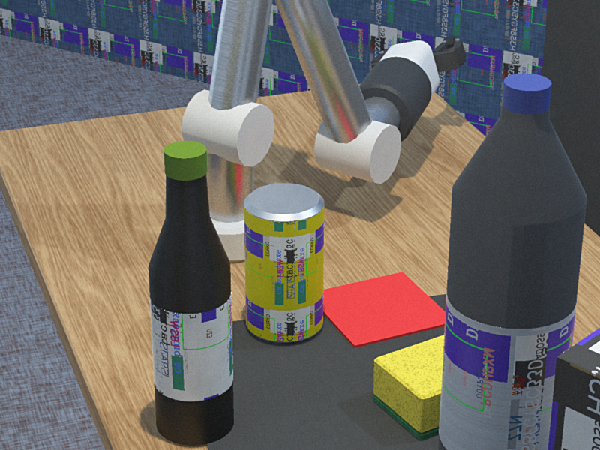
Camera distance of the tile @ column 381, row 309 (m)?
1.30
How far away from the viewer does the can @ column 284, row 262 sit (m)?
1.21
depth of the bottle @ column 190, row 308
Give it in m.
1.07
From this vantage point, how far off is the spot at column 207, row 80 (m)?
4.29
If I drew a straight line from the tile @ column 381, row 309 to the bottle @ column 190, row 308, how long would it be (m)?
0.27
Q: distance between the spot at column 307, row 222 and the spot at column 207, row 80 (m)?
3.12
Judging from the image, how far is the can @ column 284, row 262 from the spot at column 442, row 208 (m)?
0.32
